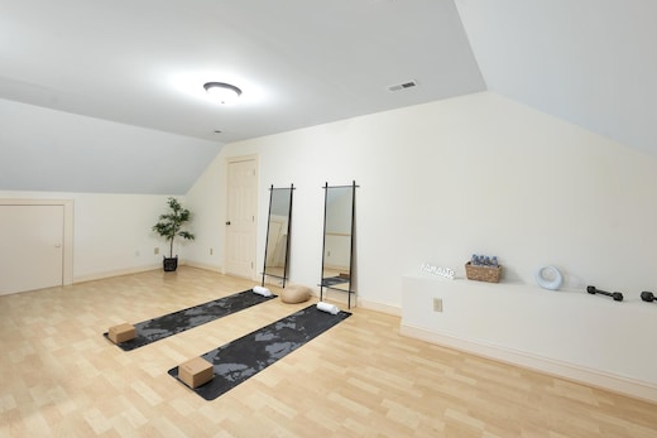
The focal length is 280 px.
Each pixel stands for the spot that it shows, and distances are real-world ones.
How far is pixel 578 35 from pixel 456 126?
163 centimetres

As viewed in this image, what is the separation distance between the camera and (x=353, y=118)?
362cm

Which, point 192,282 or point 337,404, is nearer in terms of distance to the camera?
point 337,404

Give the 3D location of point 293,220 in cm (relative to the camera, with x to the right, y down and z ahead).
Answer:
(-49, -1, 441)

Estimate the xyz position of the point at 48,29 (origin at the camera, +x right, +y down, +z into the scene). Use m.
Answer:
(-1.86, -1.29, 2.00)

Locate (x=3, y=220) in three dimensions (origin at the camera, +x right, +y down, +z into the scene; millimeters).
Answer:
(-4429, -20, 4348)

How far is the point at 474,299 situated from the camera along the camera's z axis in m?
2.44

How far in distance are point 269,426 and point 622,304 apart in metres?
2.55

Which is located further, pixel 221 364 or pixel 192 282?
pixel 192 282

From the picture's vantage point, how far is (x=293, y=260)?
14.6 ft

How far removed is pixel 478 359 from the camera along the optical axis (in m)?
2.39

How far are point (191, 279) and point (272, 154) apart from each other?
261 cm

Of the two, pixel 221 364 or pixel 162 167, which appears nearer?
pixel 221 364

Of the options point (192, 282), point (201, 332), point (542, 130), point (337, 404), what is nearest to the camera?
point (337, 404)

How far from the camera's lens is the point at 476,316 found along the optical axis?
95.6 inches

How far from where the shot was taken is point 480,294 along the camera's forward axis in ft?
7.90

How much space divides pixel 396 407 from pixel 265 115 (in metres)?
3.41

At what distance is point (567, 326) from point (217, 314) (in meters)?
3.53

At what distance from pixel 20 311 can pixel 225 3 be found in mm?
4388

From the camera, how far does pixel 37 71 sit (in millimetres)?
2650

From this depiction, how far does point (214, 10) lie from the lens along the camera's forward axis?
1.69m

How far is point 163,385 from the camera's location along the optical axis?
2228 mm

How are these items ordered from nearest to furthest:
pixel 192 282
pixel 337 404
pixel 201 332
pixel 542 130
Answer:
pixel 337 404 → pixel 542 130 → pixel 201 332 → pixel 192 282
